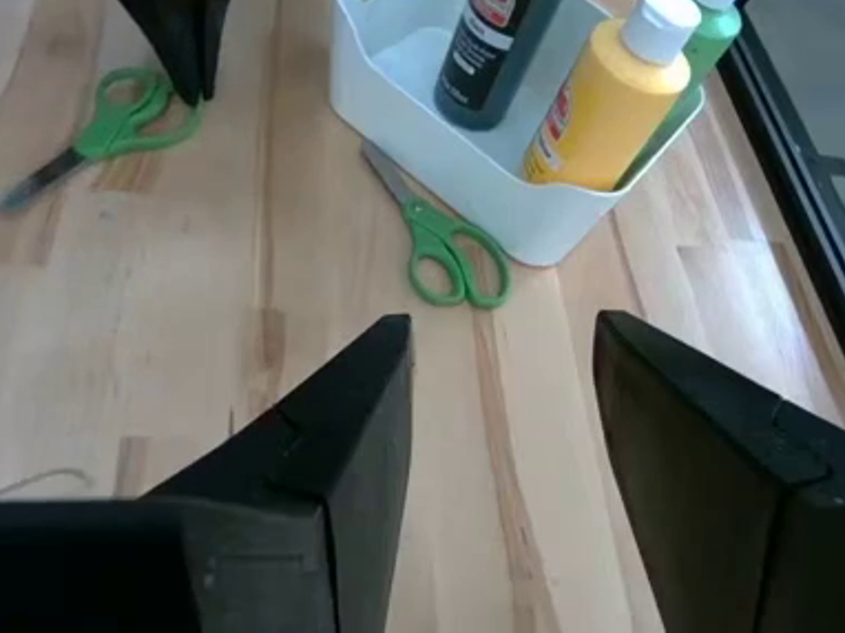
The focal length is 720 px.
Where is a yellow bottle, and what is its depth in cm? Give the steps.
Location: (627, 78)
Edge pixels: (574, 68), (663, 118)
Span in pixels = √((663 - 574)² + (118 - 68)²) = 102 px
Actual span ≈ 4.5 cm
Distance from the camera = focal length · actual span / span in pixels = 720 · 4.5 / 102 = 31.8 cm
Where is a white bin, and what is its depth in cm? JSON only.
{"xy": [538, 220], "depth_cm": 38.0}
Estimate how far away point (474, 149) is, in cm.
37.5
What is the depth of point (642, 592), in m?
0.326
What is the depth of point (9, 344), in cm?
31.0
